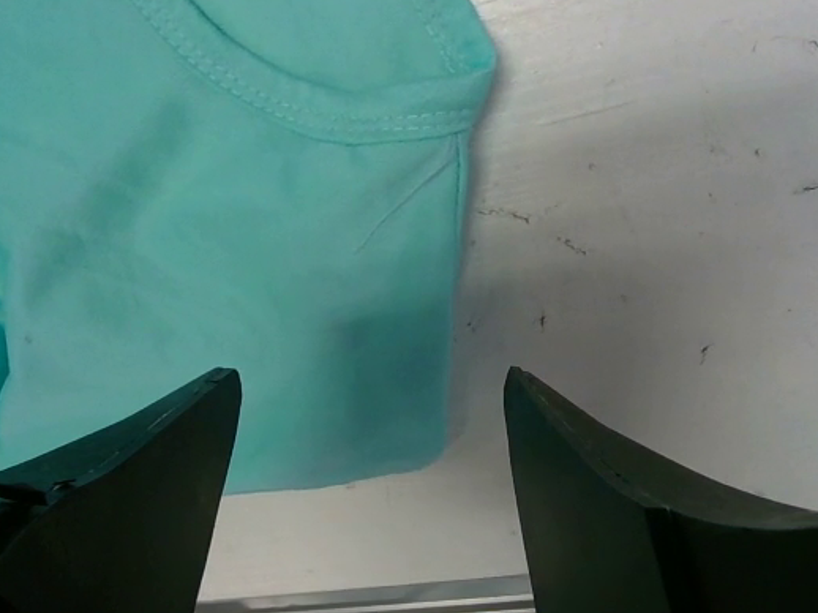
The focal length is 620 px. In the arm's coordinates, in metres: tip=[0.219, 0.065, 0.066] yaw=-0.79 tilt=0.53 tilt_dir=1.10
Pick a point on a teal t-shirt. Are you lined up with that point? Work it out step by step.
Teal t-shirt: at (180, 146)
Going straight down, the gripper lands at: (407, 308)
Gap right in the picture ≈ -0.072 m
Gap up in the picture ≈ 0.048 m
Picture right, in the arm's axes = (cos(yaw), sin(yaw)) = (cos(-0.79), sin(-0.79)) = (0.704, -0.710)
Picture up, in the arm's axes = (-sin(yaw), cos(yaw)) = (0.710, 0.704)
Move = gap right × picture right + gap up × picture up = -0.072 × (0.704, -0.710) + 0.048 × (0.710, 0.704) = (-0.017, 0.085) m
Target = tip + move = (0.219, 0.065) + (-0.017, 0.085) = (0.202, 0.150) m
Distance to move = √((-0.017)² + 0.085²) = 0.087 m
Lined up (within 0.02 m)? 0.087 ≥ 0.02, so no
